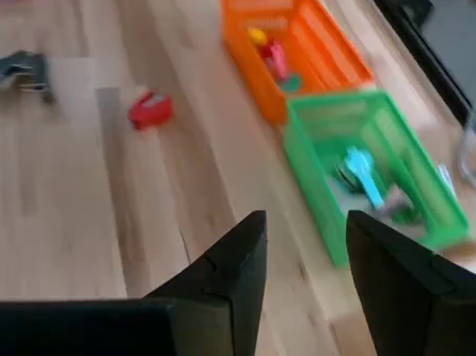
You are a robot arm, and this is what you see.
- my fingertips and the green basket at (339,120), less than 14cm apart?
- no
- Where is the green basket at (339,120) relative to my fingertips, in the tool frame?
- right by 4.8cm, down by 2.4cm and forward by 23.8cm
